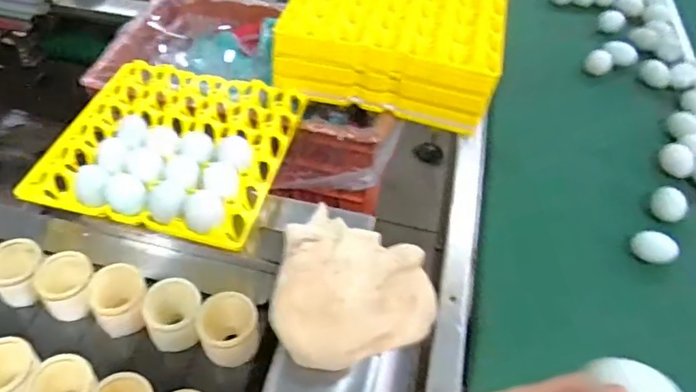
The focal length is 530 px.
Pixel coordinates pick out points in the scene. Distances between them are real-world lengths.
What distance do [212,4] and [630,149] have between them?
0.78 metres

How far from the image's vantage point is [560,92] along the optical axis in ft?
3.84

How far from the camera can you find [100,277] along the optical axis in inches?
20.72

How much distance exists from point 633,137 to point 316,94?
1.976 feet

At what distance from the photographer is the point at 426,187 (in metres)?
2.17

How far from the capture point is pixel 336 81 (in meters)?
0.74

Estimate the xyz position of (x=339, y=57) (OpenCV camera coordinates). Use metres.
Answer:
(-0.016, -0.184, 0.725)

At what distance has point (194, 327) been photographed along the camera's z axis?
0.51 m

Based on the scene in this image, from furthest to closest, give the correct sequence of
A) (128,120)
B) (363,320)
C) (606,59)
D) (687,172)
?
1. (606,59)
2. (687,172)
3. (128,120)
4. (363,320)

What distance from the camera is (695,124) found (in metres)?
1.01

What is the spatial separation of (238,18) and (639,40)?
911 millimetres

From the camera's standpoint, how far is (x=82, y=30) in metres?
1.69

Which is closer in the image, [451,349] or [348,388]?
[348,388]

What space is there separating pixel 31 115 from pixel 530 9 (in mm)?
1843

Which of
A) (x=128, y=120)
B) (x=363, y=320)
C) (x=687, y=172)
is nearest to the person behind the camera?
(x=363, y=320)

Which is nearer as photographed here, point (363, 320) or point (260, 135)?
point (363, 320)

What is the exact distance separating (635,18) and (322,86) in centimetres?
88.4

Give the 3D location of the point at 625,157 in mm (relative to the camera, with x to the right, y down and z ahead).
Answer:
(473, -66, 1027)

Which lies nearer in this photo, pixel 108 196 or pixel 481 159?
pixel 108 196

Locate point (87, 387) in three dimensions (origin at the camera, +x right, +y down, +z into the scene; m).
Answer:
(-0.244, 0.180, 0.466)

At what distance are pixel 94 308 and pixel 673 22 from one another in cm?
130.1

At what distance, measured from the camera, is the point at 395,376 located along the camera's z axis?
1.634 ft

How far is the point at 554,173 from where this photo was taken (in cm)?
111.8
